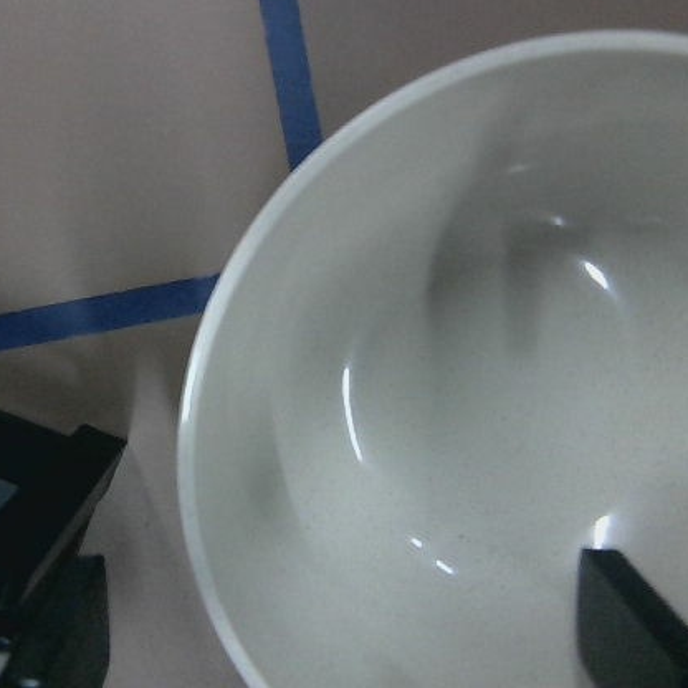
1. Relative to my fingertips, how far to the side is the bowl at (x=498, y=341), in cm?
right 4.7
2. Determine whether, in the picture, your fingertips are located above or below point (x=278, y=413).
below
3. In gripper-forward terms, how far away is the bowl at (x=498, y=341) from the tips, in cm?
5.1
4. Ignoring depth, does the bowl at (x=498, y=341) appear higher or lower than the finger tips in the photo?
higher
